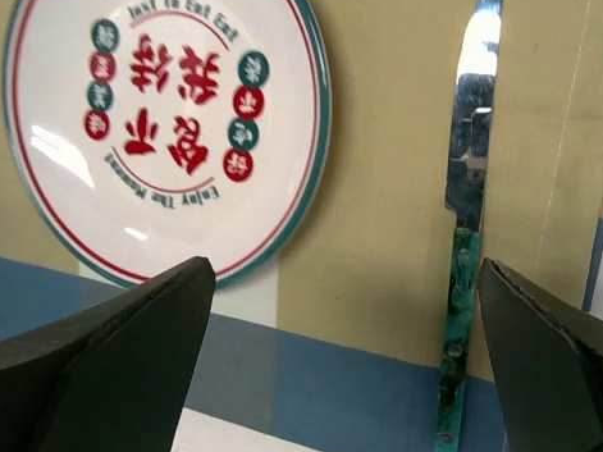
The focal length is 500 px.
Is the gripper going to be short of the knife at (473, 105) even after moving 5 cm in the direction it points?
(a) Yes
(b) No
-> (a)
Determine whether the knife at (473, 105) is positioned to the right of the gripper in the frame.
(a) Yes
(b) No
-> (a)
